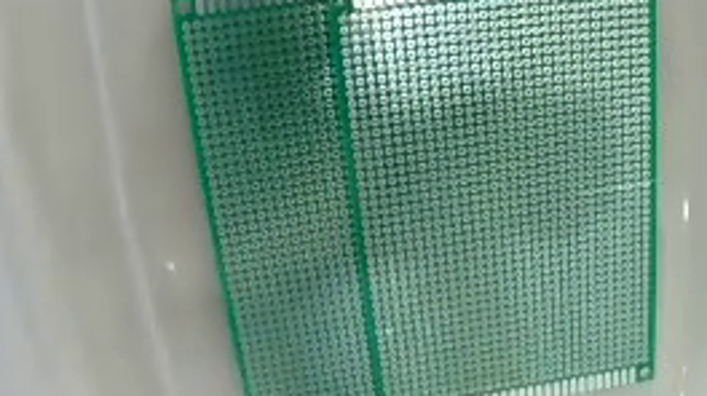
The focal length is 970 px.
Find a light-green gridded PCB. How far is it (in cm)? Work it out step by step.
Position in the image: (494, 86)
Edges: (351, 205), (655, 175)
Apparent span = sqrt((655 - 351)^2 + (205 - 175)^2) = 305 px
True span ≈ 8.1 cm
Depth = focal length * true span / apparent span = 970 * 8.1 / 305 = 25.8 cm
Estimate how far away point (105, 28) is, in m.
0.211
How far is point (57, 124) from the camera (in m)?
0.217
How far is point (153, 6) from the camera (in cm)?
21.2
